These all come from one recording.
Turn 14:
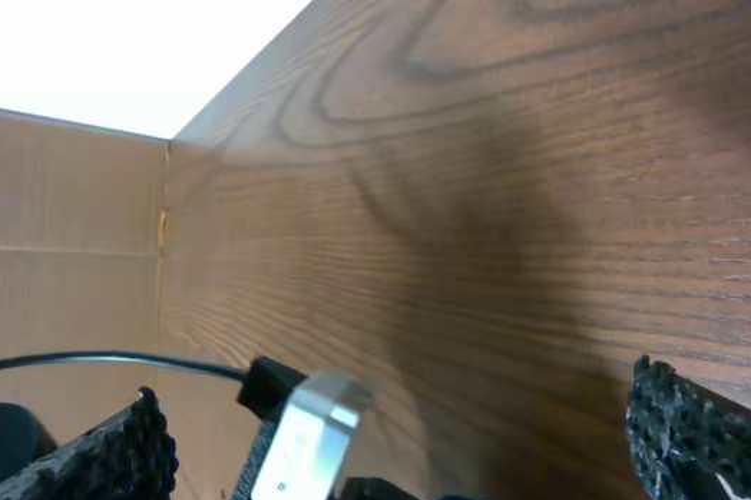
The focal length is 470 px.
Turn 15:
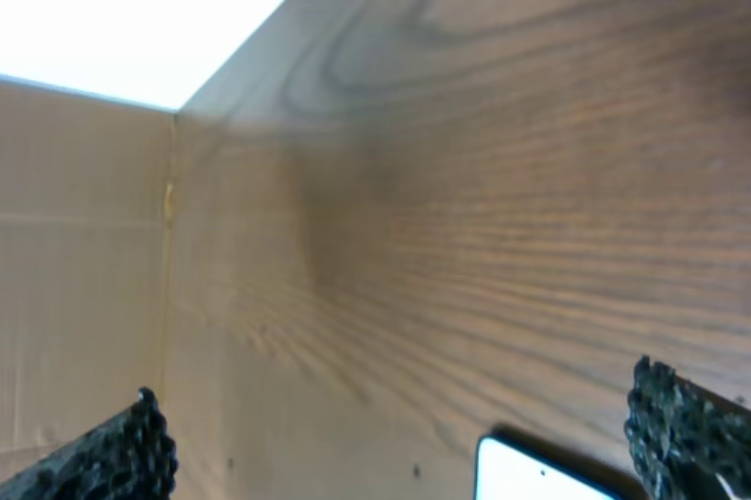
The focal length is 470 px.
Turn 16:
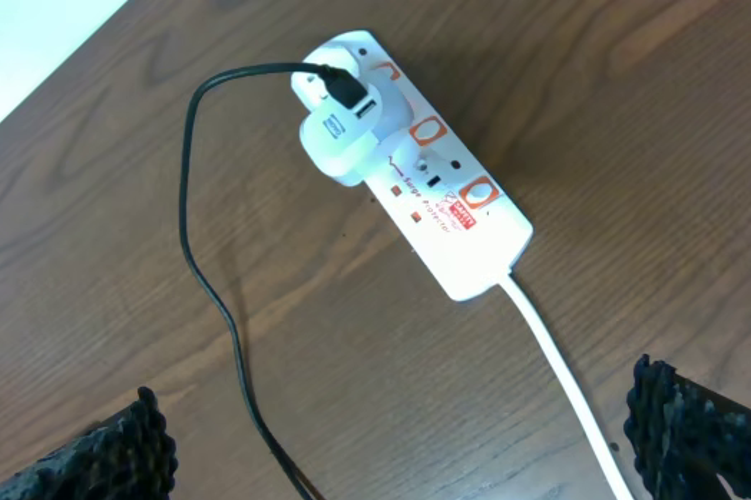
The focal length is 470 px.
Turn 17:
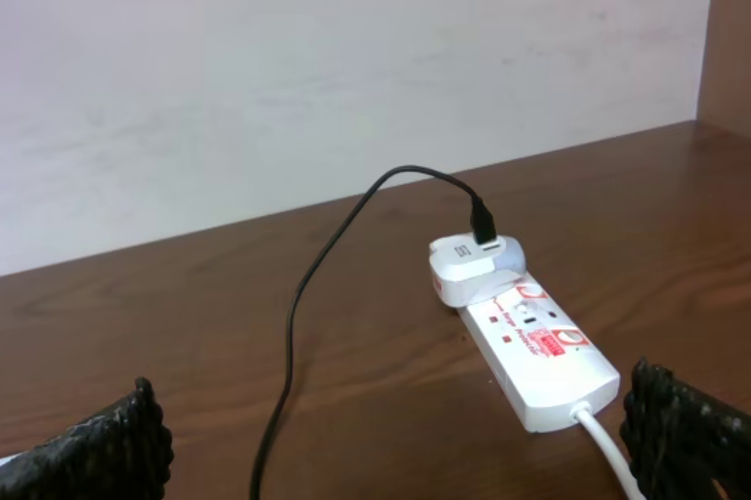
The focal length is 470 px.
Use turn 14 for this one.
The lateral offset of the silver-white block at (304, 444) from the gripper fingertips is 3 centimetres to the left.
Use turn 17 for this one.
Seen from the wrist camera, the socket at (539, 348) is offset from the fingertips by 10 centimetres to the right.
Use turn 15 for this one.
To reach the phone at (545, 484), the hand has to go right.
